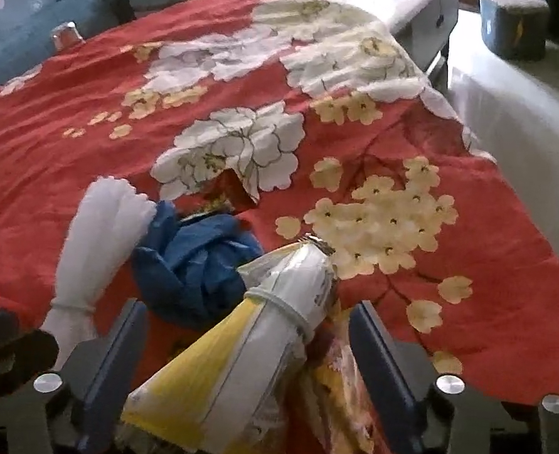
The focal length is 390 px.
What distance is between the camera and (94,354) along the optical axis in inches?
3.33

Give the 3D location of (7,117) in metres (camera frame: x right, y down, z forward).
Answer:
(-0.390, -0.156, 0.437)

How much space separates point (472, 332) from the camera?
15.3 cm

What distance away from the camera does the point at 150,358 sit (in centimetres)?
17.8

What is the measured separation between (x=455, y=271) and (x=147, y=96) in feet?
1.016

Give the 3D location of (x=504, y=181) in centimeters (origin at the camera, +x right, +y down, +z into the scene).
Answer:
(13.8, -2.6, 20.6)

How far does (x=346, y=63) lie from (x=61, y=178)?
0.844 ft

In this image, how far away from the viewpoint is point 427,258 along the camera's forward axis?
18.0 cm

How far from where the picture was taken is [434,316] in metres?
0.162

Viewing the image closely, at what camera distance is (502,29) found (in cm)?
119.0

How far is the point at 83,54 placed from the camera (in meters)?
0.473

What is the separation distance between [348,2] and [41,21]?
6.403ft

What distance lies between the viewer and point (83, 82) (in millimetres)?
427

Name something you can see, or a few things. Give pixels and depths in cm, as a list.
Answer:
- crumpled blue plastic bag (196,270): 17.7 cm

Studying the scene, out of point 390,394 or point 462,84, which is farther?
point 462,84

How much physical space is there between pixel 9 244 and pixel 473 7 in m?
2.232

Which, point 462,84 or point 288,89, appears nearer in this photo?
point 288,89

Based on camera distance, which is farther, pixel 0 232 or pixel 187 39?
pixel 187 39
